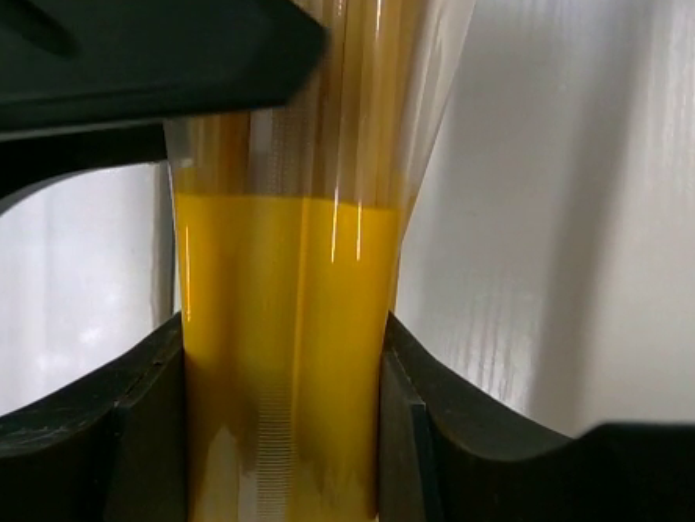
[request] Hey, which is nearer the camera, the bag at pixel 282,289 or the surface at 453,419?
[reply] the surface at 453,419
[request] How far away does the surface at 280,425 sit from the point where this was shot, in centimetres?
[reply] 10.9 centimetres
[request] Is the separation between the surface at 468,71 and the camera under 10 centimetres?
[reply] no
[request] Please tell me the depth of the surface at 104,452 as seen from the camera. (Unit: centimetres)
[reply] 7.3 centimetres
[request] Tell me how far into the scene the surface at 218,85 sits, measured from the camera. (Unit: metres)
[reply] 0.080 metres
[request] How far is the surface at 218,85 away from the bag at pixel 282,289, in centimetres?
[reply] 3.8 centimetres
